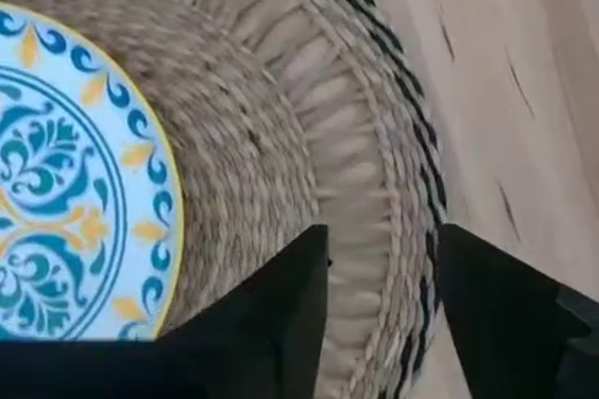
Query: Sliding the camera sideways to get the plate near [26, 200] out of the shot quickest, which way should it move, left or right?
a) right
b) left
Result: a)
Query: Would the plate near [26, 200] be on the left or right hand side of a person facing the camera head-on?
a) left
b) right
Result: b)
